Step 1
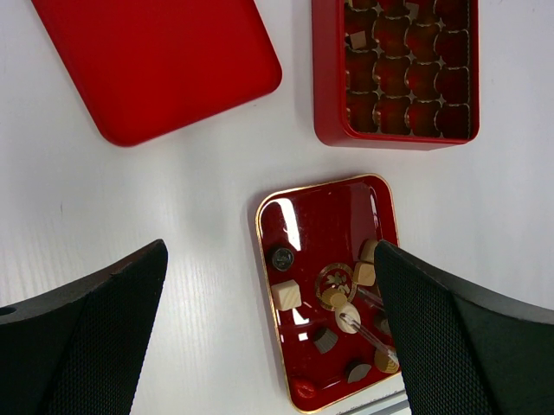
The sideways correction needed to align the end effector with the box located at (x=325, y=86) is 54mm right.
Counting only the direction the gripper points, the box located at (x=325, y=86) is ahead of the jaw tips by 237mm.
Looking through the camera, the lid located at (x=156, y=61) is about 312mm away.
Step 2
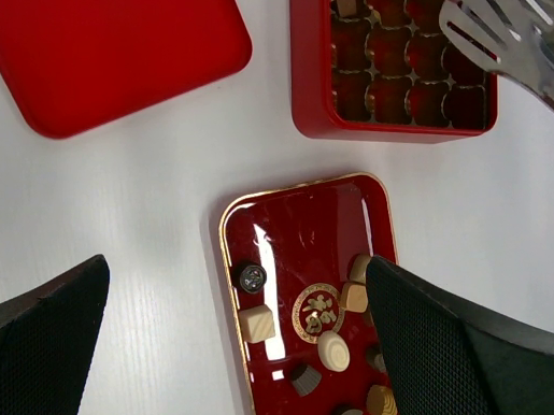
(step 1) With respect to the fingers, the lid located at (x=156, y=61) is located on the left.
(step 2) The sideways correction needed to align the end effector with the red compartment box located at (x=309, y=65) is 57mm right.
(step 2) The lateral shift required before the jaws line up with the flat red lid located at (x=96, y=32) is 106mm left.
